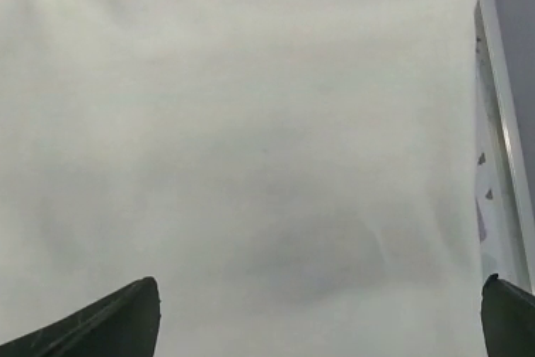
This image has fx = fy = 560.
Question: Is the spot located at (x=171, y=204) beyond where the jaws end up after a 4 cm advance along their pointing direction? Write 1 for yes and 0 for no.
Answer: 1

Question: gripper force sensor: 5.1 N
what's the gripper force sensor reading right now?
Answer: the gripper force sensor reads 5.1 N.

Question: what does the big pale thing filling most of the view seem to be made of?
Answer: it looks like thin, soft fabric, though it's hard to be certain.

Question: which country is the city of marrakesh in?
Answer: morocco

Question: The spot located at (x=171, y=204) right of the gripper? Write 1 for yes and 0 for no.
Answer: 0

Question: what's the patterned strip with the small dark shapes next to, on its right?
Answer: a pale, straight edge or rail

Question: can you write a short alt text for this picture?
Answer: a close view of a pale, slightly wrinkled sheet with two dark gripper tips at the bottom.

